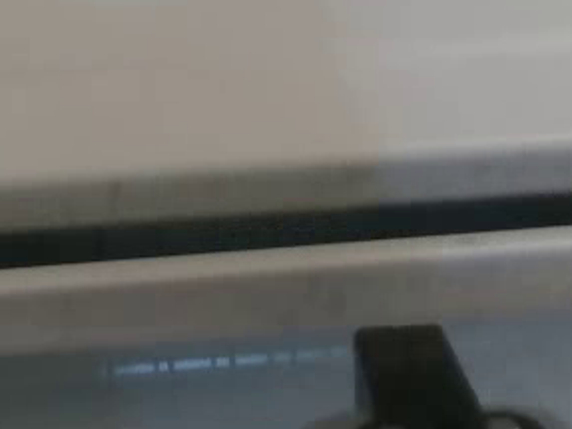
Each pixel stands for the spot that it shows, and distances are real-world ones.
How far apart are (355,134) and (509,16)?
3.6cm

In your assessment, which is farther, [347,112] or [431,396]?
[347,112]

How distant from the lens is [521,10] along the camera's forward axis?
0.211 meters

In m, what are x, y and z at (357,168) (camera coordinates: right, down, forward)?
(0.012, -0.007, 0.197)

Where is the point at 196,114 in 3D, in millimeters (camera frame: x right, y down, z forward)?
(-14, -16, 194)

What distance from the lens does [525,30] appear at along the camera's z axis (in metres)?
0.209

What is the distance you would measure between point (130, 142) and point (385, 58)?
4.6 centimetres

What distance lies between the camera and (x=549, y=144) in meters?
0.202

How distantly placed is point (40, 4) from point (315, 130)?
0.166ft

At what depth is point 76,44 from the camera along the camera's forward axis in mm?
197

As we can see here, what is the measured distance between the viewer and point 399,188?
0.659ft

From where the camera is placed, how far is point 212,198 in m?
0.195

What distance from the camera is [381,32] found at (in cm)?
20.6

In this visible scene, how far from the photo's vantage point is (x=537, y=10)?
0.693 ft

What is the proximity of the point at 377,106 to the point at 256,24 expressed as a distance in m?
0.025

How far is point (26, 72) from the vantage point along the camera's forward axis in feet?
0.634

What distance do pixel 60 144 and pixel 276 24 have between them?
1.68 inches

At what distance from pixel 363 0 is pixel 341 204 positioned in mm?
36

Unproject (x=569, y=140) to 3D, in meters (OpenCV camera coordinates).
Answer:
(0.046, -0.012, 0.202)
